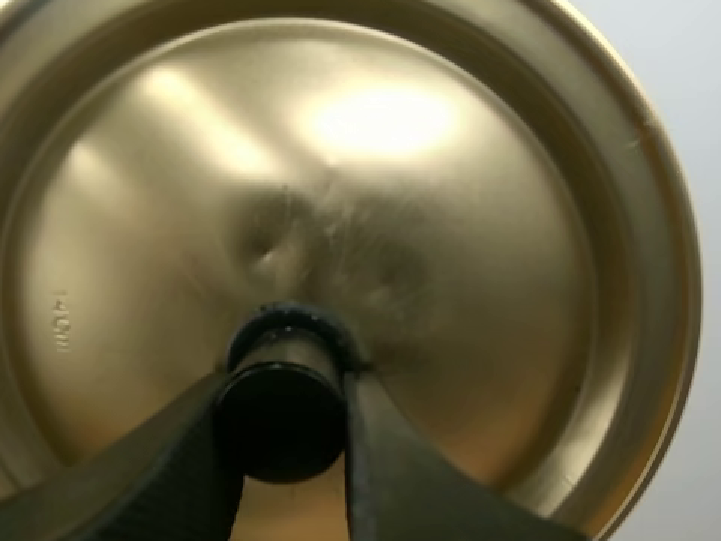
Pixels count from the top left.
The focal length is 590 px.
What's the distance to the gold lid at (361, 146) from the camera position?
5.9in or so.
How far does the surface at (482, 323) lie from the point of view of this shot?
Maybe 6.3in.
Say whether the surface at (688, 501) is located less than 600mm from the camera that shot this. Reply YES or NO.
YES
